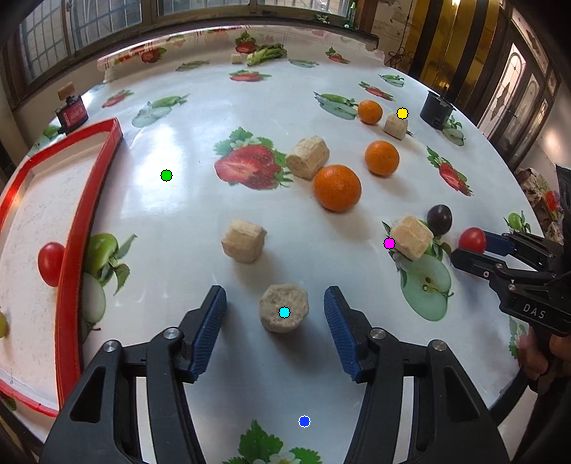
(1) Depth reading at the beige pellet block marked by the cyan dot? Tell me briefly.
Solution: 3.9 inches or so.
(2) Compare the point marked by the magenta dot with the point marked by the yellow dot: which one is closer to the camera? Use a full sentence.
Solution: It looks like the point marked by the magenta dot is nearer.
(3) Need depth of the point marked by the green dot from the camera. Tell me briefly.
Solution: Close to 6.9 inches.
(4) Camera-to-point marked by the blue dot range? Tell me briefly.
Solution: It's 3.5 inches away.
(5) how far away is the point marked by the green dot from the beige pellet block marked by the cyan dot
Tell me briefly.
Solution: About 6.1 inches apart.
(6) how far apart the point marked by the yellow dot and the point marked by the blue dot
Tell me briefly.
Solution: Just about 17.8 inches.
